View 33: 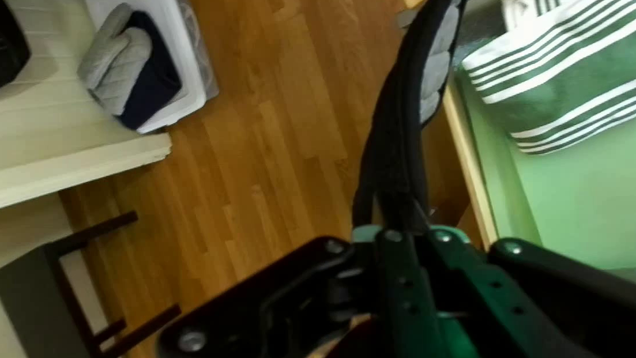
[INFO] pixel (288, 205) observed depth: 1.69 meters
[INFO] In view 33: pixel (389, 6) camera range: 1.30 meters
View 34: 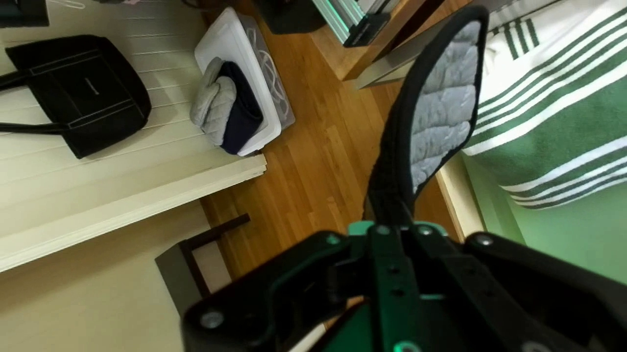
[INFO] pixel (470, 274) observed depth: 0.10 meters
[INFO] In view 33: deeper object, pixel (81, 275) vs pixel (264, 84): pixel (81, 275)
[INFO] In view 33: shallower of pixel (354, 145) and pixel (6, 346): pixel (354, 145)
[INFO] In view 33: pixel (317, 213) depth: 1.63 meters
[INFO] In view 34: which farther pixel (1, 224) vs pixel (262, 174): pixel (262, 174)
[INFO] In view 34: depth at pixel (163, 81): 1.77 meters
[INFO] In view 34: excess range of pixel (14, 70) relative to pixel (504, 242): 1.27 meters
